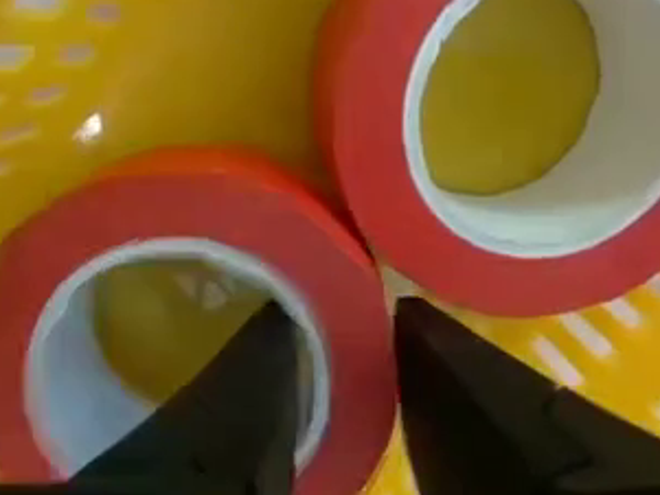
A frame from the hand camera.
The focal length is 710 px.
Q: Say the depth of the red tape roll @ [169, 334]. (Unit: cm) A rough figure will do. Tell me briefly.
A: It's 13 cm away.
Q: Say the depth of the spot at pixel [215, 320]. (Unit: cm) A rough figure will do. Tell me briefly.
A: It's 13 cm away.
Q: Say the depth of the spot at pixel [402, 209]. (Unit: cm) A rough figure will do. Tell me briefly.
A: It's 10 cm away.
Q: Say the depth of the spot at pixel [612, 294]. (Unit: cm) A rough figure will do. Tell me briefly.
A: It's 11 cm away.
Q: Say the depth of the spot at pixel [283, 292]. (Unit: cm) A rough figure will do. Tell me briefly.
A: It's 9 cm away.
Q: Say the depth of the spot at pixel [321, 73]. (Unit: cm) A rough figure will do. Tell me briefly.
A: It's 11 cm away.
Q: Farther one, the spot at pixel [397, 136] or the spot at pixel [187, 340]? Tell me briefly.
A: The spot at pixel [187, 340] is further away.
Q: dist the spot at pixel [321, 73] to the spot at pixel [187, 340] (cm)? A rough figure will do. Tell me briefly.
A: It comes to 5 cm.
